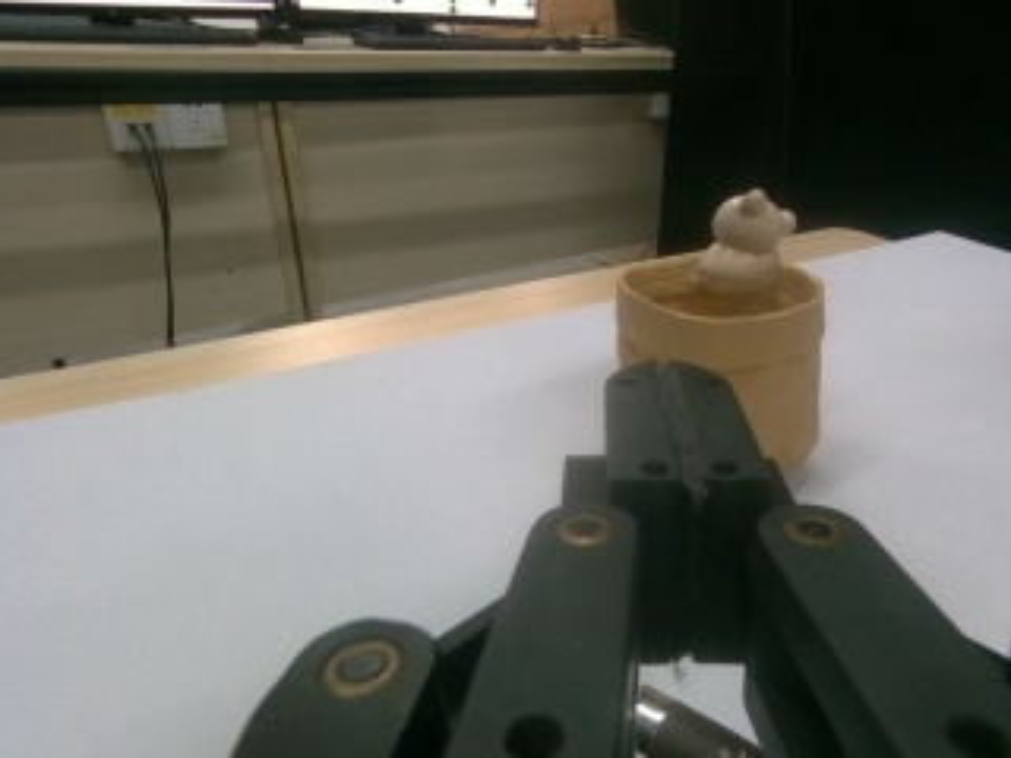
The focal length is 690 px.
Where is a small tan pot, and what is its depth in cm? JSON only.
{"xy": [750, 339], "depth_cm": 22.3}
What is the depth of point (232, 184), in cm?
123.3
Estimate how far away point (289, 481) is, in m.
0.257
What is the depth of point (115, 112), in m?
1.074
